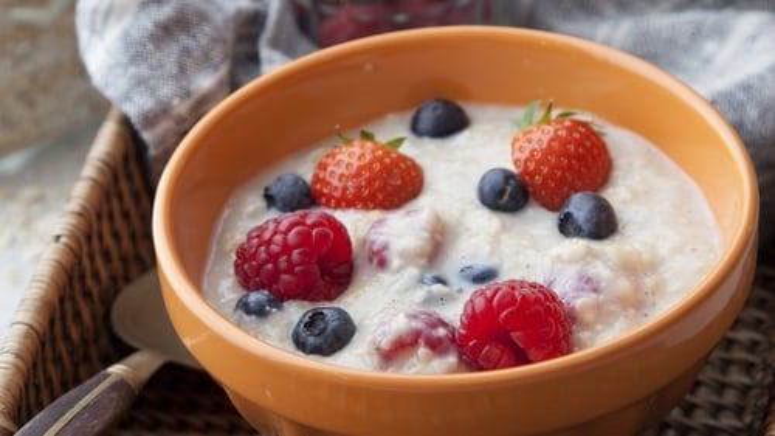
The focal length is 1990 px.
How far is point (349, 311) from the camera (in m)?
0.457
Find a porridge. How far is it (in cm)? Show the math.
Position in the image: (468, 247)
Edges: (208, 270), (715, 228)
Size in pixels = √((715 − 208)² + (270 − 228)²) = 509 px
True size ≈ 11.9 cm
Depth = focal length × true size / size in pixels = 1990 × 11.9 / 509 = 46.5 cm
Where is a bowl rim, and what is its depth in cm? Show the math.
Position in the image: (459, 379)
Edges: (157, 239), (757, 193)
Size in pixels = √((757 − 157)² + (239 − 193)²) = 602 px
True size ≈ 13.6 cm
Depth = focal length × true size / size in pixels = 1990 × 13.6 / 602 = 45.0 cm
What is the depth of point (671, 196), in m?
0.491
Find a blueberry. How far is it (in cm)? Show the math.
Position in the image: (323, 331)
Edges: (293, 339), (354, 323)
Size in pixels = √((354 − 293)² + (339 − 323)²) = 63 px
True size ≈ 1.4 cm
Depth = focal length × true size / size in pixels = 1990 × 1.4 / 63 = 44.2 cm
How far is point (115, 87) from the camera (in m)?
0.553
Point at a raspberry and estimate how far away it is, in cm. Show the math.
Position in the image: (296, 256)
Edges: (234, 259), (351, 253)
Size in pixels = √((351 − 234)² + (259 − 253)²) = 117 px
True size ≈ 2.7 cm
Depth = focal length × true size / size in pixels = 1990 × 2.7 / 117 = 45.9 cm
